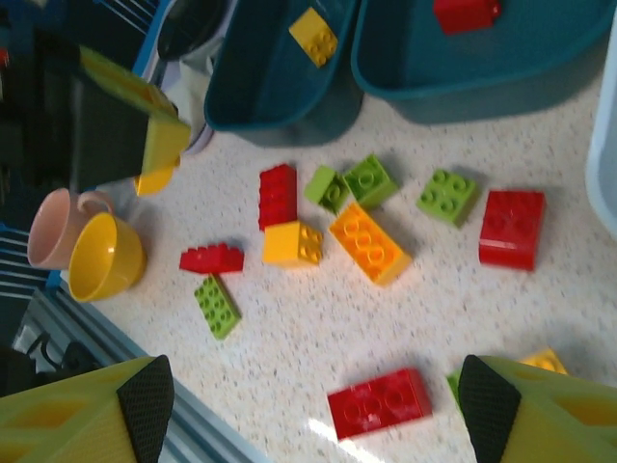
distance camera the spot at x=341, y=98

31.4 centimetres or so.

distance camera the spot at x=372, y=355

28.0 centimetres or so.

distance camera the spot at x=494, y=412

7.8 centimetres or so.

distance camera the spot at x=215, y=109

38.7 centimetres or so.

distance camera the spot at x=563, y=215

23.3 centimetres or so.

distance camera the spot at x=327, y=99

30.0 centimetres or so.

